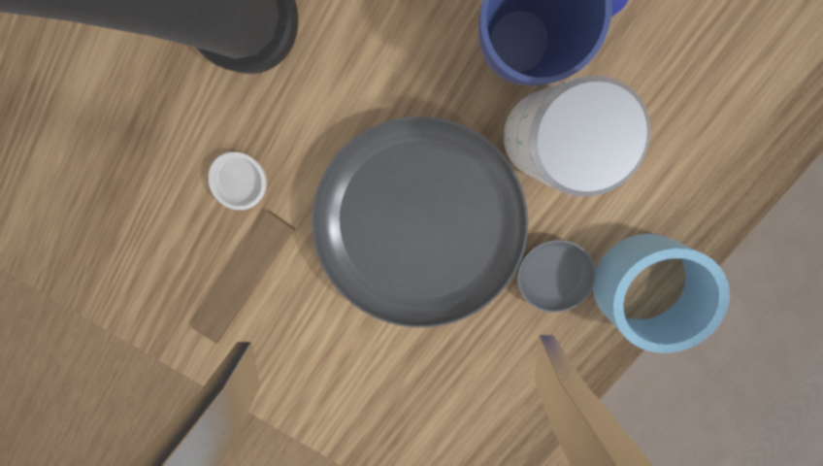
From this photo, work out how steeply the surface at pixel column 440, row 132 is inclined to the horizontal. about 35°
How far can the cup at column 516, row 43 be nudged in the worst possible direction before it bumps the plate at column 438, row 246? about 4.5 cm
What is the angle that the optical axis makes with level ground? about 76°
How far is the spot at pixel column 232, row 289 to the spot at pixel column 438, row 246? about 20.2 cm
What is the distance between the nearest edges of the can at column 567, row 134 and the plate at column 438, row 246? about 0.4 cm
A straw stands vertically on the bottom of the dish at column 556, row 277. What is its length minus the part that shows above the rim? about 1.2 cm
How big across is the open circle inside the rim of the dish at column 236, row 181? about 4.5 cm
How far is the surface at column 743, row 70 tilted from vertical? about 90°
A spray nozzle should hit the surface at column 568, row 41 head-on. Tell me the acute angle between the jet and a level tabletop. about 11°
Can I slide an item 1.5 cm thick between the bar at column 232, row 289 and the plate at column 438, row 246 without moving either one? yes
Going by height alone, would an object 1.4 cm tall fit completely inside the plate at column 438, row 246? yes
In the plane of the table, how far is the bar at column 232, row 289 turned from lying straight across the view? about 54°
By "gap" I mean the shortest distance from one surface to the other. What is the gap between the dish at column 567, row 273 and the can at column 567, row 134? about 5.4 cm
